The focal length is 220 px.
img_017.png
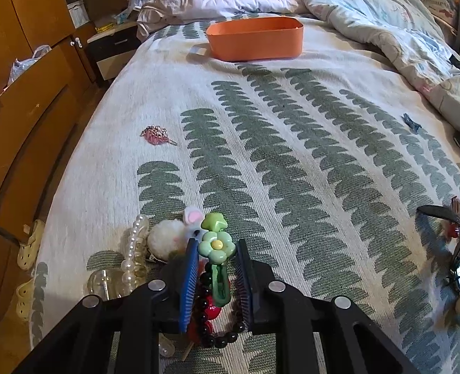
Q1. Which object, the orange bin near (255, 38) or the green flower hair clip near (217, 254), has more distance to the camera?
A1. From the camera's viewpoint, the farther of the orange bin near (255, 38) and the green flower hair clip near (217, 254) is the orange bin.

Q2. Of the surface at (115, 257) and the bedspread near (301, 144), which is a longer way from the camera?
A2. Between the surface at (115, 257) and the bedspread near (301, 144), the object deeper in the scene is the bedspread near (301, 144).

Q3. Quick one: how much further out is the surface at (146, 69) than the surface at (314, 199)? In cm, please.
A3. The offset in depth of the surface at (146, 69) relative to the surface at (314, 199) is 20.6 cm.

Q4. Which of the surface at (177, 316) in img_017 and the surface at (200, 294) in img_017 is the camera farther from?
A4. From the camera's viewpoint, the farther of the surface at (177, 316) in img_017 and the surface at (200, 294) in img_017 is the surface at (200, 294) in img_017.

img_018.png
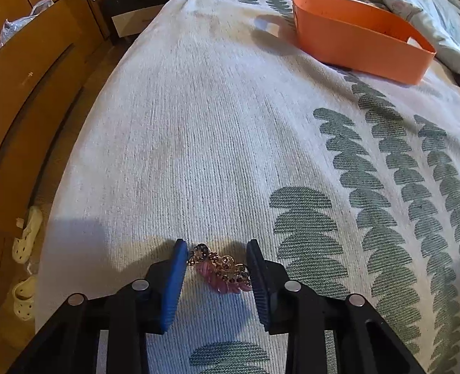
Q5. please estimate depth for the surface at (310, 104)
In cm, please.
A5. The surface at (310, 104) has a depth from the camera of 18.0 cm.

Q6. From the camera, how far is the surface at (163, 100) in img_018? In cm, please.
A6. Judging by eye, the surface at (163, 100) in img_018 is 18.2 cm from the camera.

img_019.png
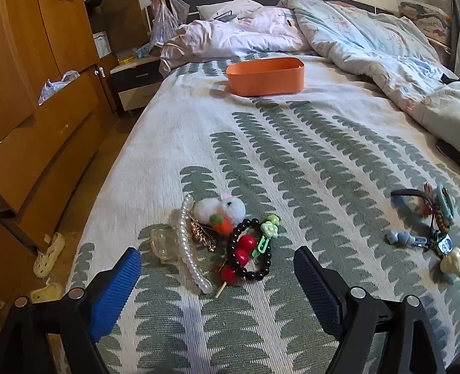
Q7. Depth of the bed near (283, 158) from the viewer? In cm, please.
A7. The picture puts the bed near (283, 158) at a depth of 31.7 cm.

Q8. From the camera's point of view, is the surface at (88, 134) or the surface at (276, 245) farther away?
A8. Of the surface at (276, 245) and the surface at (88, 134), the camera is farther from the surface at (88, 134).

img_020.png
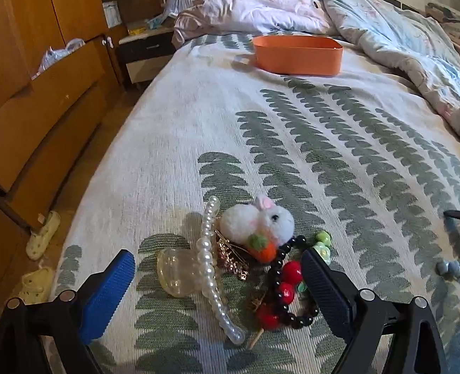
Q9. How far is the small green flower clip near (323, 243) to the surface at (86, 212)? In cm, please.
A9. Going straight from the small green flower clip near (323, 243) to the surface at (86, 212) covers 25.6 cm.

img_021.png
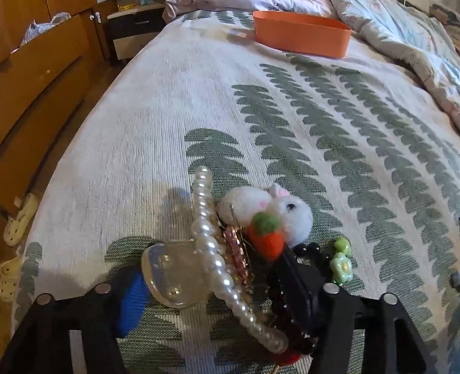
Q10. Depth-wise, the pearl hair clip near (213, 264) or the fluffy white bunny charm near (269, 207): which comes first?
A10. Out of the pearl hair clip near (213, 264) and the fluffy white bunny charm near (269, 207), closest to the camera is the pearl hair clip.

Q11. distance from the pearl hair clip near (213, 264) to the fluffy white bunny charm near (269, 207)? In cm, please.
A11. Between the pearl hair clip near (213, 264) and the fluffy white bunny charm near (269, 207), the distance is 4.2 cm.

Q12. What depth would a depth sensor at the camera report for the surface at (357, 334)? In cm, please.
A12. The surface at (357, 334) sits 9.8 cm from the camera.

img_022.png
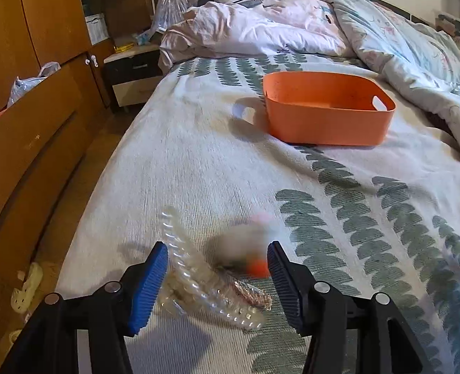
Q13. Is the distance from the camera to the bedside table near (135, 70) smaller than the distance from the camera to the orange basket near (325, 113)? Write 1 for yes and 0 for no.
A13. 0

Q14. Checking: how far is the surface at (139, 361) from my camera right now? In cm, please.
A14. The surface at (139, 361) sits 11.3 cm from the camera.

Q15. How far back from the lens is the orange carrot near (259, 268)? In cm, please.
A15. Measured from the camera, the orange carrot near (259, 268) is 16.6 cm away.

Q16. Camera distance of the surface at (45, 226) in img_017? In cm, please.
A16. Judging by eye, the surface at (45, 226) in img_017 is 21.6 cm from the camera.

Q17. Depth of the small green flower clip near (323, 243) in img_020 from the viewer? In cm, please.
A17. The small green flower clip near (323, 243) in img_020 sits 16.5 cm from the camera.

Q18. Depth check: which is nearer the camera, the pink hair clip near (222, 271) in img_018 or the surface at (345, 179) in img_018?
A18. For the pink hair clip near (222, 271) in img_018 versus the surface at (345, 179) in img_018, closer to the camera is the pink hair clip near (222, 271) in img_018.

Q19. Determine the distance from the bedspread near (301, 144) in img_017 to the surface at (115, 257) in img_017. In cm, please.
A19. The actual distance between the bedspread near (301, 144) in img_017 and the surface at (115, 257) in img_017 is close to 22.1 cm.

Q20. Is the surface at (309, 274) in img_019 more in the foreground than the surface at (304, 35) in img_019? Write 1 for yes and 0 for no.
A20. 1

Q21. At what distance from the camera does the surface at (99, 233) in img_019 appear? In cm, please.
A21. The surface at (99, 233) in img_019 appears at a camera distance of 26.1 cm.

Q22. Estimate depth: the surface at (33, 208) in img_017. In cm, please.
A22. From where the picture was taken, the surface at (33, 208) in img_017 is about 61.4 cm away.

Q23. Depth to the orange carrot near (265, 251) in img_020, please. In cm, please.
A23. The orange carrot near (265, 251) in img_020 lies at roughly 14.1 cm from the camera.

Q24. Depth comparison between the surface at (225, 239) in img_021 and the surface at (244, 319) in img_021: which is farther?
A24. Between the surface at (244, 319) in img_021 and the surface at (225, 239) in img_021, the one that lies farther from the camera is the surface at (225, 239) in img_021.

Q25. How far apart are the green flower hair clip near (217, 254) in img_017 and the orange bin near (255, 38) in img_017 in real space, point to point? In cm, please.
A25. Measured point to point, the green flower hair clip near (217, 254) in img_017 and the orange bin near (255, 38) in img_017 are 38.8 cm apart.

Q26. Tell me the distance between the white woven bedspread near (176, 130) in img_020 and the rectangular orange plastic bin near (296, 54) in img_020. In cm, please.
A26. Measured in 3D, the distance from the white woven bedspread near (176, 130) in img_020 to the rectangular orange plastic bin near (296, 54) in img_020 is 29.3 cm.

